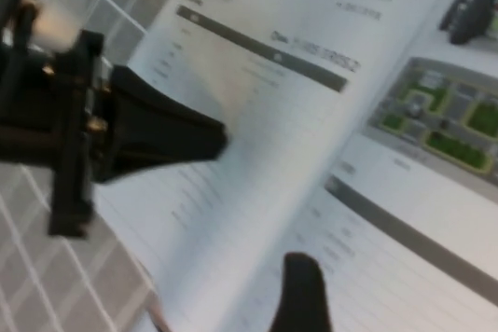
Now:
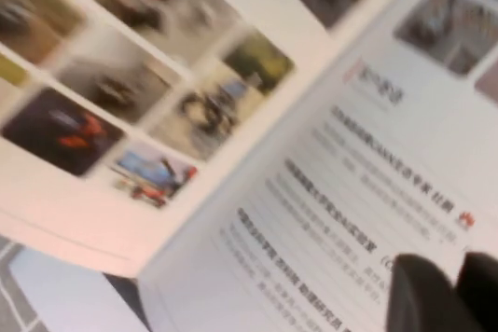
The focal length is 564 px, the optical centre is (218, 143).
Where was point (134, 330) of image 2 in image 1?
out of view
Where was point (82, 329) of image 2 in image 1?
out of view
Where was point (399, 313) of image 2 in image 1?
on the gripper
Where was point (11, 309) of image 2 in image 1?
out of view
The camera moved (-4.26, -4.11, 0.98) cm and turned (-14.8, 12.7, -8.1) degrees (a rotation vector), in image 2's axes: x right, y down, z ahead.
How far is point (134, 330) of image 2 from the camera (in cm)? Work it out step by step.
Same point in image 1: out of view, so can't triangulate
Depth by eye ≈ 28.6 cm
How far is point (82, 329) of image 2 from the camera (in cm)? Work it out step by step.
Same point in image 1: out of view, so can't triangulate
Depth by eye ≈ 30.0 cm
